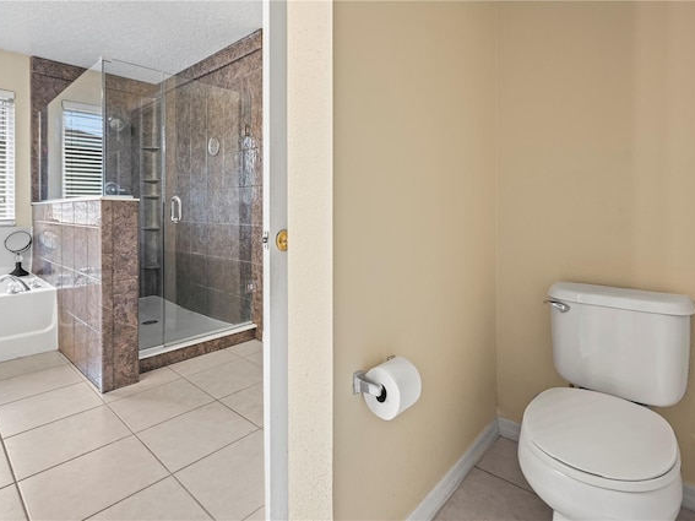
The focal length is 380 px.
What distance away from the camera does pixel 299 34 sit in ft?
3.05

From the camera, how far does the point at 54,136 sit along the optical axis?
3424 mm

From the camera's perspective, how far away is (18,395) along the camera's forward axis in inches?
87.4

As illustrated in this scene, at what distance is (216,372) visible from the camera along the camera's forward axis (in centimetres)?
254

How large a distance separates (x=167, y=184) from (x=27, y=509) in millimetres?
2547

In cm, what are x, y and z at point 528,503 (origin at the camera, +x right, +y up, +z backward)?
(67, -89, -139)

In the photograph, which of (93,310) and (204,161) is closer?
(93,310)

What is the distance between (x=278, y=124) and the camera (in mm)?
968

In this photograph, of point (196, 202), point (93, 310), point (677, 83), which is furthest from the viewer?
point (196, 202)

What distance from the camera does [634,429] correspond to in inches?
43.3

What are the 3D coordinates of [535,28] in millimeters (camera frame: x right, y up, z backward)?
(783, 966, -1582)

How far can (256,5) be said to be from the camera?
2580 millimetres

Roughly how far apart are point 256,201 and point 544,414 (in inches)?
99.8

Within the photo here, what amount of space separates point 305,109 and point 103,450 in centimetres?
174

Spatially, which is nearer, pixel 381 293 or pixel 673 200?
pixel 381 293

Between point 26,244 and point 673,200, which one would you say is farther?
point 26,244

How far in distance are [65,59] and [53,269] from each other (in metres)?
1.94

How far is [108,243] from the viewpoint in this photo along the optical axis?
2.26m

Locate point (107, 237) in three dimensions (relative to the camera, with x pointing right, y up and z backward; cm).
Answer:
(-139, 14, -225)

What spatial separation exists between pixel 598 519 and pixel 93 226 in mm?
2704

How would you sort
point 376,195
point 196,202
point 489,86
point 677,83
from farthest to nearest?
point 196,202 > point 489,86 > point 677,83 > point 376,195

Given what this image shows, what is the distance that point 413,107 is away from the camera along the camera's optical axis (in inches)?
45.3

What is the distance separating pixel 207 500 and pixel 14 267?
10.9ft
